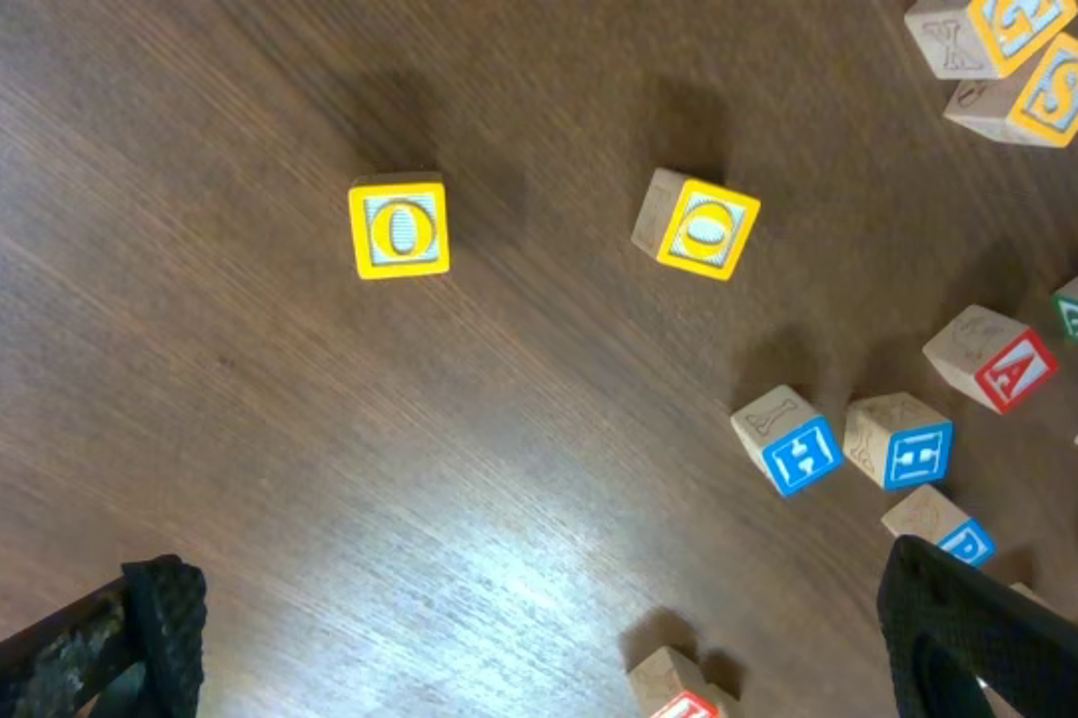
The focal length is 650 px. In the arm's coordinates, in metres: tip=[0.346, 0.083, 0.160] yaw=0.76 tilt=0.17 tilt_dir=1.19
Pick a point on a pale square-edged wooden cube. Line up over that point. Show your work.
Pale square-edged wooden cube: pixel (989, 356)
Spot straight below the gripper: (453, 282)
Error right in the image: about 0.222 m
Error up in the image: about -0.032 m
Image right, in the arm's axes = (cos(yaw), sin(yaw)) = (cos(0.76), sin(0.76)) = (0.725, 0.689)
Image up, in the arm's axes = (-sin(yaw), cos(yaw)) = (-0.689, 0.725)
Move = error right * image right + error up * image up = 0.222 * (0.725, 0.689) + (-0.032) * (-0.689, 0.725) = (0.183, 0.130) m
Target = tip + move = (0.346, 0.083) + (0.183, 0.130) = (0.529, 0.213) m
Length of the move = sqrt(0.183^2 + 0.130^2) = 0.224 m
Lined up before the move (within 0.02 m)? 0.224 >= 0.02, so no
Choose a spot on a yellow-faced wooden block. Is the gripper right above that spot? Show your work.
Yellow-faced wooden block: pixel (1029, 108)
Spot straight below the gripper: (453, 282)
Error right in the image: about 0.202 m
Error up in the image: about 0.065 m
Image right, in the arm's axes = (cos(yaw), sin(yaw)) = (cos(0.76), sin(0.76)) = (0.725, 0.689)
Image up, in the arm's axes = (-sin(yaw), cos(yaw)) = (-0.689, 0.725)
Move = error right * image right + error up * image up = 0.202 * (0.725, 0.689) + 0.065 * (-0.689, 0.725) = (0.102, 0.186) m
Target = tip + move = (0.346, 0.083) + (0.102, 0.186) = (0.448, 0.269) m
Length of the move = sqrt(0.102^2 + 0.186^2) = 0.212 m
Lined up (within 0.02 m)? 0.212 >= 0.02, so no
